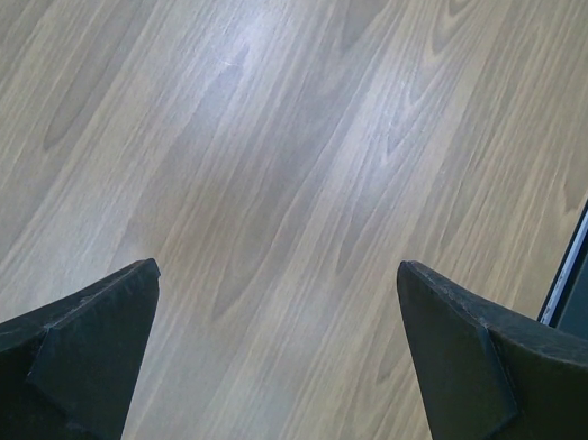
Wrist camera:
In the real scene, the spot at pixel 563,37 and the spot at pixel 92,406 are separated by 43.8 centimeters, point to point.
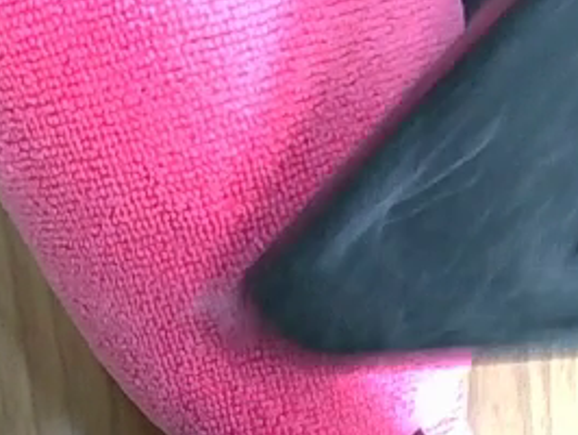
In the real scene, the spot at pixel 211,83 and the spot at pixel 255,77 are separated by 0.5 centimeters, point to point.
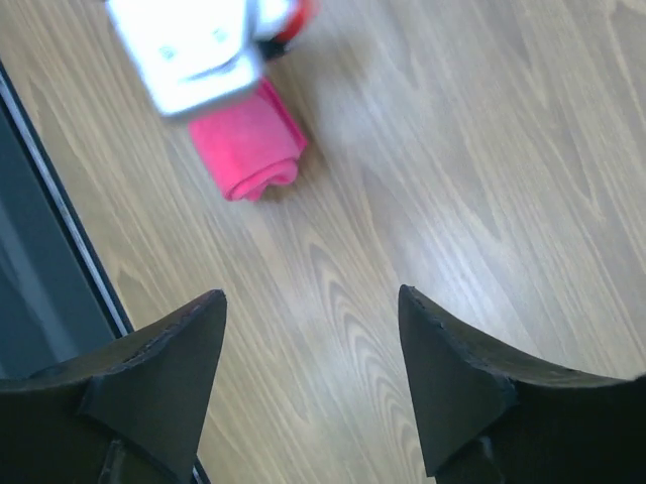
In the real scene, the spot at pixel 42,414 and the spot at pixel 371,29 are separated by 32.8 centimeters, point to point.
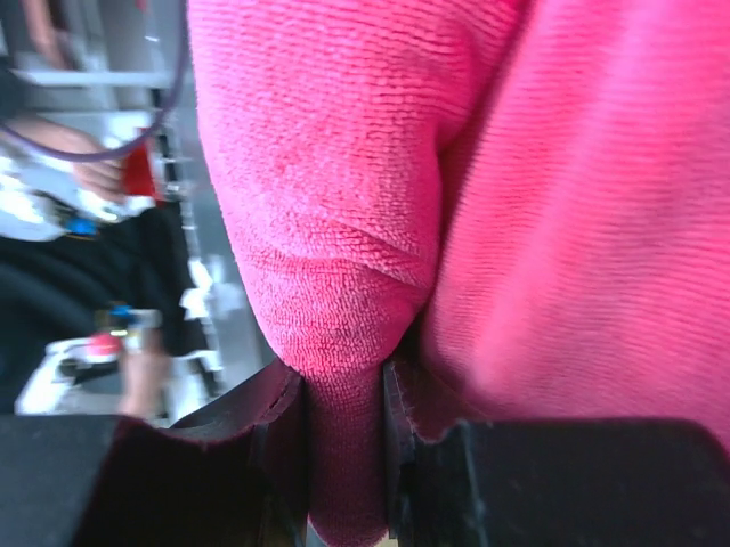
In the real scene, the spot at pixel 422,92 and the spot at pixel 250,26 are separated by 3.3 centimeters, point to point.
